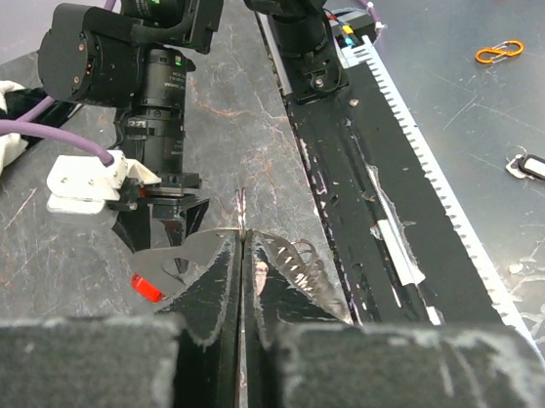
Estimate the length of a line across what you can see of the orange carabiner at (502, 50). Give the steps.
Actual span ≈ 5.3 cm
Opposite edges: (475, 59), (522, 45)
Span in the image = √((522 - 475)² + (59 - 45)²) = 49 px
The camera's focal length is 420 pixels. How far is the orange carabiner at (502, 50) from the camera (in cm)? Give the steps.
Depth = focal length · actual span / span in the image = 420 · 5.3 / 49 = 45.4 cm
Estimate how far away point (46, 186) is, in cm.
59.3
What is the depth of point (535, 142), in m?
0.417
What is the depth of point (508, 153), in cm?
41.9
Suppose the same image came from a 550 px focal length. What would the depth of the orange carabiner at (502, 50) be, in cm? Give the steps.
Depth = focal length · actual span / span in the image = 550 · 5.3 / 49 = 59.5 cm
